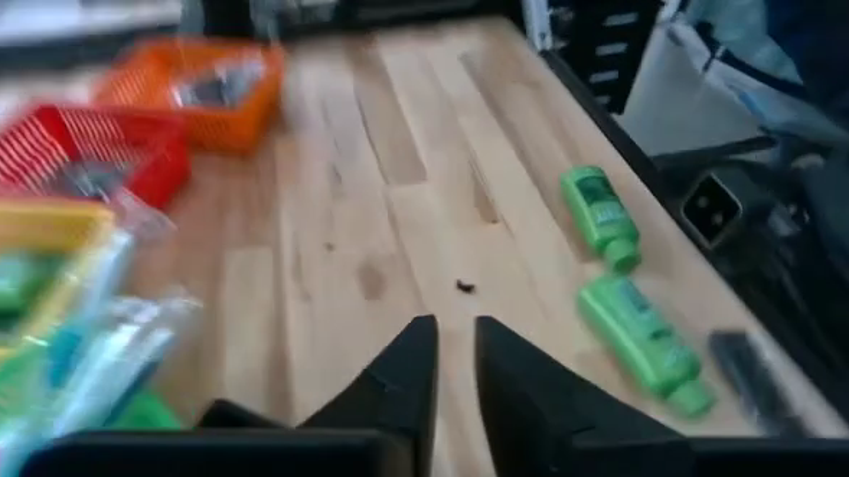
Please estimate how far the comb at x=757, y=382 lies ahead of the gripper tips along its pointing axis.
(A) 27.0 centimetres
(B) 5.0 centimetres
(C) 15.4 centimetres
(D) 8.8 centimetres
(C)
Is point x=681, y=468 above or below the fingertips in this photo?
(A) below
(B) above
(A)
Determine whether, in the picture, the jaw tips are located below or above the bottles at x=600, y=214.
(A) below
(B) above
(A)
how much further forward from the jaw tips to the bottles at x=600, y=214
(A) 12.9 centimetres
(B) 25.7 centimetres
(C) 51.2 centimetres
(B)
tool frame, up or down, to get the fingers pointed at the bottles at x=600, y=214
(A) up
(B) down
(B)
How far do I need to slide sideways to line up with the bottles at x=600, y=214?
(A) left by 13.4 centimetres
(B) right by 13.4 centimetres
(B)
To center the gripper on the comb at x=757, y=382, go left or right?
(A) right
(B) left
(A)
